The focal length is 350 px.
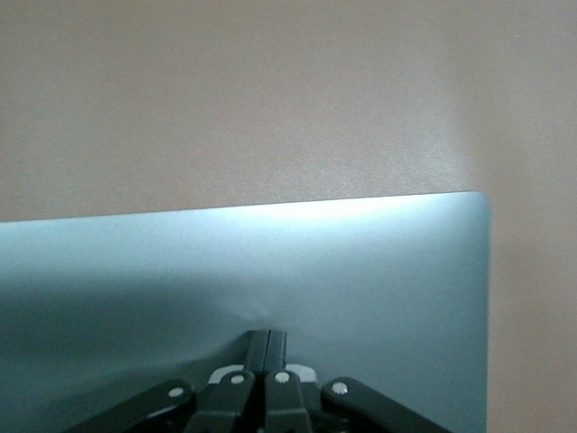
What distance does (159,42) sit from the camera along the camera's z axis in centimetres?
19.9

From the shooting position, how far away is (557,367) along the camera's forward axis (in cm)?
22.7

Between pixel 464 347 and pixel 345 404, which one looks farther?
pixel 464 347

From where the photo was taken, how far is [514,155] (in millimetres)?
240

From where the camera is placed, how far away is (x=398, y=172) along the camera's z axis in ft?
0.726

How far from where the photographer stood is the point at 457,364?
0.200 meters

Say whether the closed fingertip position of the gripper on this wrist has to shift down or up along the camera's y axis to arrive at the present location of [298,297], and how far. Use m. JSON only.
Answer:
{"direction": "up", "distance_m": 0.022}

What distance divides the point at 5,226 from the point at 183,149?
0.310ft

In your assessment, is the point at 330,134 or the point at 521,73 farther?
the point at 521,73

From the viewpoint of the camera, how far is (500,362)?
0.714ft

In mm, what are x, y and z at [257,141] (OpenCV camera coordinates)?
(-20, -46, 205)

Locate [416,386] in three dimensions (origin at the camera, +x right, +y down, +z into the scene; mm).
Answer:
(69, 92, 192)

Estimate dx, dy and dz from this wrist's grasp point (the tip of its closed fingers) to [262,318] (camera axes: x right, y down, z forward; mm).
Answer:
(-4, -11, 17)

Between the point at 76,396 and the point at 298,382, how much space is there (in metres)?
0.123

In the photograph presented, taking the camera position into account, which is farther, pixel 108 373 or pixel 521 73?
pixel 521 73

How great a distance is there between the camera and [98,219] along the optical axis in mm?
179

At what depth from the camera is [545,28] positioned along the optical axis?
254 millimetres

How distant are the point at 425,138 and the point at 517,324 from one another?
5.28 inches

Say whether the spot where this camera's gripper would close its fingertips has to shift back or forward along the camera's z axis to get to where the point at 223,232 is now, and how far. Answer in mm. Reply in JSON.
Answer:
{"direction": "forward", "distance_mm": 21}

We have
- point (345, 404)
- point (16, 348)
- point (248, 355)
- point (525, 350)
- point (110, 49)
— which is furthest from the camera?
point (525, 350)

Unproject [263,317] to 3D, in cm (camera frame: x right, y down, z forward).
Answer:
(-1.4, 5.0, 18.2)

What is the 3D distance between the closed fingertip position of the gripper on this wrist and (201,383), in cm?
4.2

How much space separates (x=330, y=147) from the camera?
0.214 meters

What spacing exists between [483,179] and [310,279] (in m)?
0.140

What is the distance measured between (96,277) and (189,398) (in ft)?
0.319

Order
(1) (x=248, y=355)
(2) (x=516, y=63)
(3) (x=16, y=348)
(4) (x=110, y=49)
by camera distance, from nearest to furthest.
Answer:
(1) (x=248, y=355)
(3) (x=16, y=348)
(4) (x=110, y=49)
(2) (x=516, y=63)

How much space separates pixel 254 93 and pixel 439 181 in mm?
129
